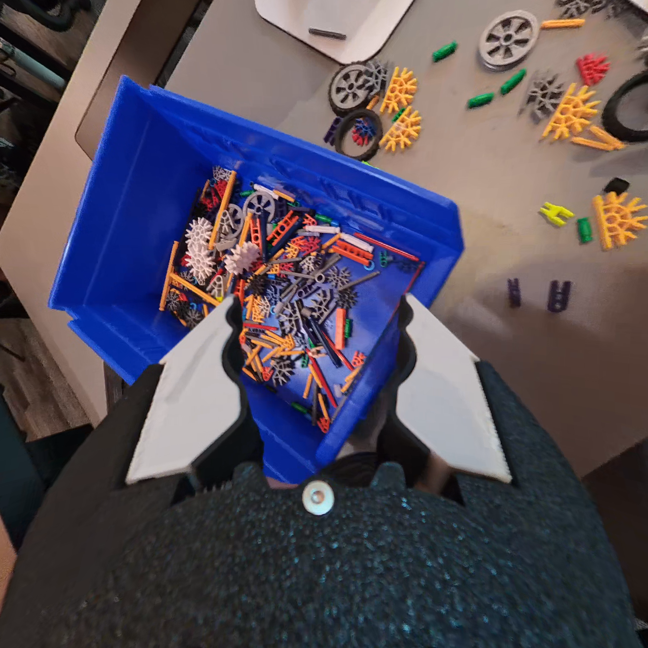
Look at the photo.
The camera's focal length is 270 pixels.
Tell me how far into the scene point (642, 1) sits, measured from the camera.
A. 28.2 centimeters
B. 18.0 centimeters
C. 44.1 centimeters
B
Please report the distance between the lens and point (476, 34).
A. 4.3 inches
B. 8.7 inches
B
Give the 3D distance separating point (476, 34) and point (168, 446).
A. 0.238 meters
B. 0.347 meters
B
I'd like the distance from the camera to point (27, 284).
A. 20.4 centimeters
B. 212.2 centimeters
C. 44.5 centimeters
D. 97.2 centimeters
C
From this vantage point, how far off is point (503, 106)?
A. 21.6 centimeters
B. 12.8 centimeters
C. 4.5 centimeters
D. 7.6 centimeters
A
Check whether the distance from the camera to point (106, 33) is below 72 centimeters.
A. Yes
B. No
A
